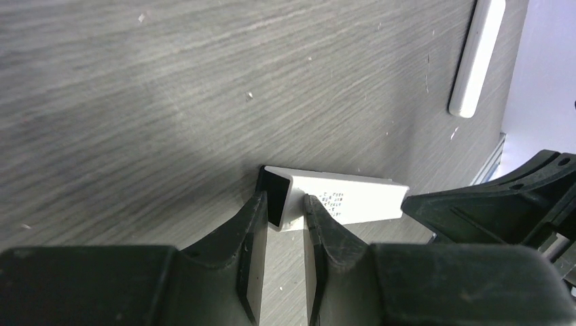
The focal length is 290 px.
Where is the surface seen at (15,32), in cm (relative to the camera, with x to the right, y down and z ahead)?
(-7.5, -3.6, 8.0)

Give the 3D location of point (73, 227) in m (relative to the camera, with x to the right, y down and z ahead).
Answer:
(-0.075, 0.022, 0.102)

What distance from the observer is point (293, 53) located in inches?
5.97

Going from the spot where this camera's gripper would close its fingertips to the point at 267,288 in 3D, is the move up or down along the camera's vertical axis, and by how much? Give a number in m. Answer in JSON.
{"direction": "down", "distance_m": 0.062}

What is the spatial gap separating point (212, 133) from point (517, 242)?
0.734 ft

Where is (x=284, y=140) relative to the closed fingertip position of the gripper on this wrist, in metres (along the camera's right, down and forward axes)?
(0.001, -0.031, 0.014)

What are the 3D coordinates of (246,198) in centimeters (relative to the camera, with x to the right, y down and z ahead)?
(-2.2, 1.8, 15.5)

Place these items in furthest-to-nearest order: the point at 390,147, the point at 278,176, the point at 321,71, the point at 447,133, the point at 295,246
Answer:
the point at 447,133 > the point at 390,147 > the point at 295,246 > the point at 321,71 > the point at 278,176

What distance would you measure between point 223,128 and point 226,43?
0.120ft

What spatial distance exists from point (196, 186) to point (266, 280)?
8.7 cm

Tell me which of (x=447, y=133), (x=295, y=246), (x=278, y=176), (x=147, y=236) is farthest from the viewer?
(x=447, y=133)

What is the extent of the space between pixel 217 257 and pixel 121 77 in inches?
2.84

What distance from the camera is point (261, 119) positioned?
149 mm

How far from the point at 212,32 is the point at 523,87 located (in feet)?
2.15

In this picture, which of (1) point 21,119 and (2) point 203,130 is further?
(2) point 203,130

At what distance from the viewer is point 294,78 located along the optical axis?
0.516 feet

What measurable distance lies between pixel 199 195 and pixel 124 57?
64 millimetres

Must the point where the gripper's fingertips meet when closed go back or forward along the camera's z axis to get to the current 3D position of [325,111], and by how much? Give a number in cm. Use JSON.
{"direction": "forward", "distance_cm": 3.3}

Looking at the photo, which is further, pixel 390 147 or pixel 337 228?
pixel 390 147

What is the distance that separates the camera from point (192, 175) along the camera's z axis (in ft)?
0.42

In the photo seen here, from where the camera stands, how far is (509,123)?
608 mm

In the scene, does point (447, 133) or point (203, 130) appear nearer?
point (203, 130)

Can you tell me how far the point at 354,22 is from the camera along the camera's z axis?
18.0 cm

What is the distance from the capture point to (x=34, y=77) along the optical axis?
0.279ft

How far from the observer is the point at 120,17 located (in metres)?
0.10

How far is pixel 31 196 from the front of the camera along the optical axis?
92mm

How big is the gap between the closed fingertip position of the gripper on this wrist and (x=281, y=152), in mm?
29
